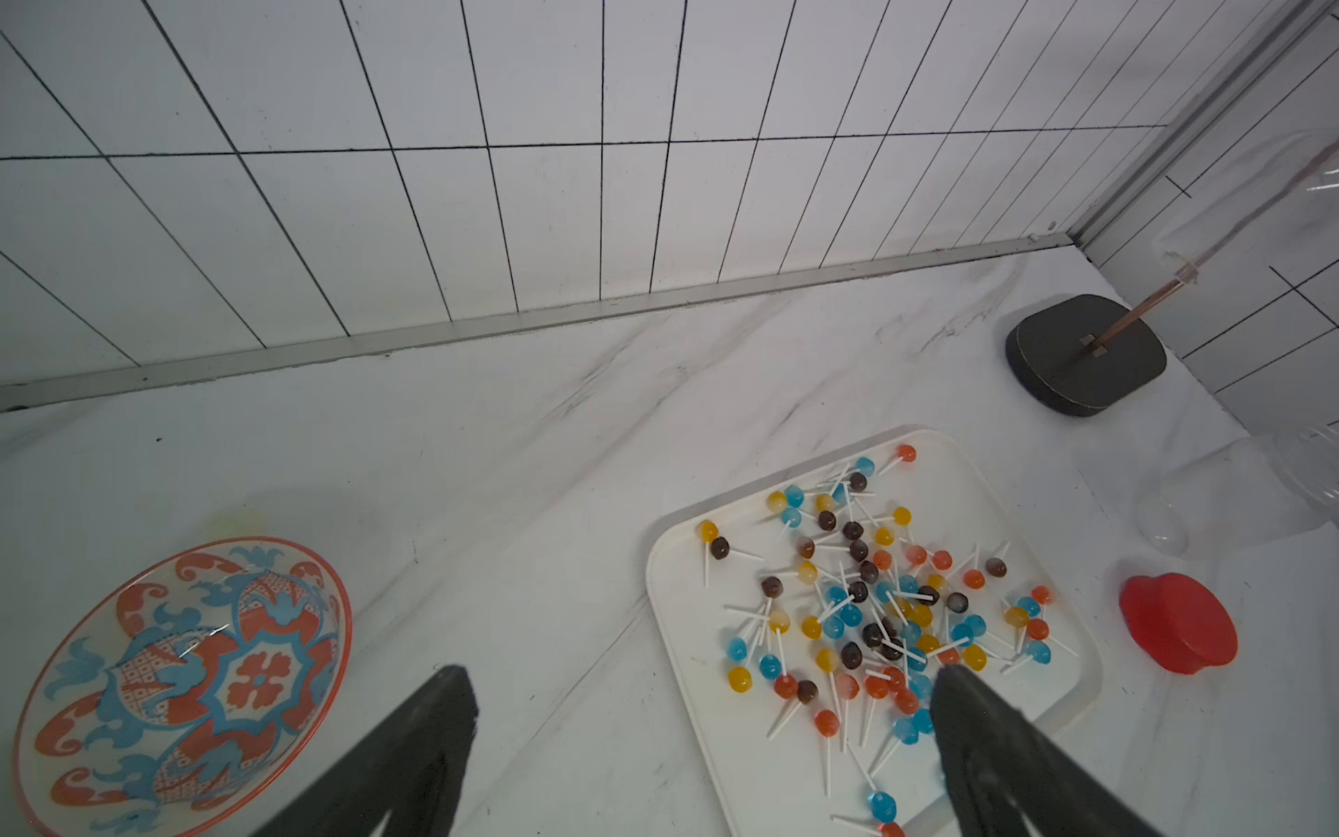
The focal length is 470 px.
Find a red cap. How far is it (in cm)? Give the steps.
Position in the image: (1178, 623)
Edge pixels: (1131, 636), (1221, 606)
Size in pixels = √((1221 - 1131)² + (636 - 606)²) = 95 px
Actual size ≈ 7.2 cm
Distance = focal length · actual size / size in pixels = 470 · 7.2 / 95 = 35.6 cm
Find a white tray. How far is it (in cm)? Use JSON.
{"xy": [764, 774], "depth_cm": 28.2}
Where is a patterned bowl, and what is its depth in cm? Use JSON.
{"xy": [183, 692], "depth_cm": 23.7}
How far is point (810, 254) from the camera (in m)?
0.516
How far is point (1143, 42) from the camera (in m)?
0.446
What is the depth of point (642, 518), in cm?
34.4
